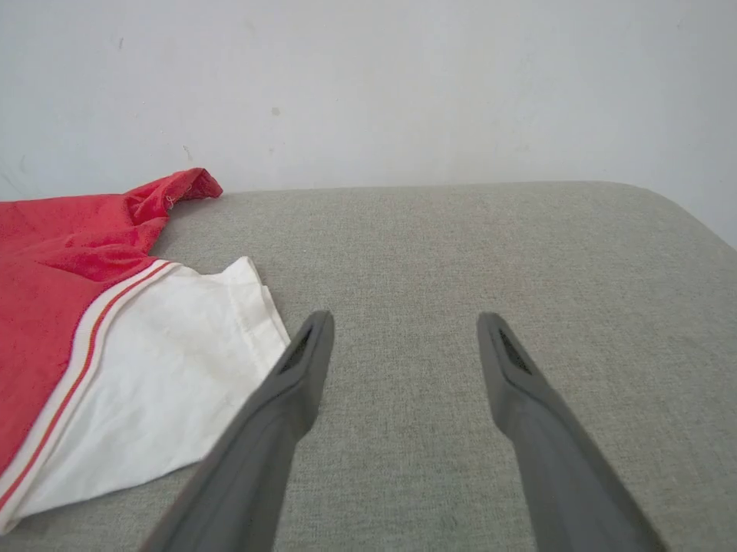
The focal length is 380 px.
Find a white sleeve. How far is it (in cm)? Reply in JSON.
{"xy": [172, 398], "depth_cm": 18.3}
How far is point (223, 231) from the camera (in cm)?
30.9
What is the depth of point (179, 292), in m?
0.238
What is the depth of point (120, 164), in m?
0.486
